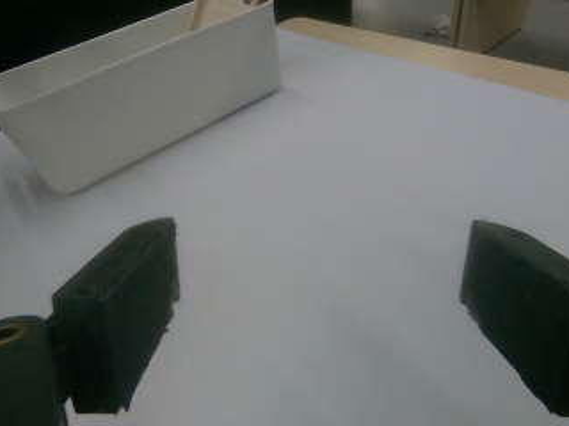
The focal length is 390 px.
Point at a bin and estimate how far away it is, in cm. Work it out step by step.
Location: (132, 98)
Endpoints: (12, 141), (275, 43)
Span in the image = sqrt((275 - 12)^2 + (141 - 43)^2) = 281 px
Actual span ≈ 26.0 cm
Depth = focal length * actual span / span in the image = 390 * 26.0 / 281 = 36.1 cm
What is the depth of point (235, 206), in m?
0.31
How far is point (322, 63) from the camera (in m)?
0.48
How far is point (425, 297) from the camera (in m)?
0.23
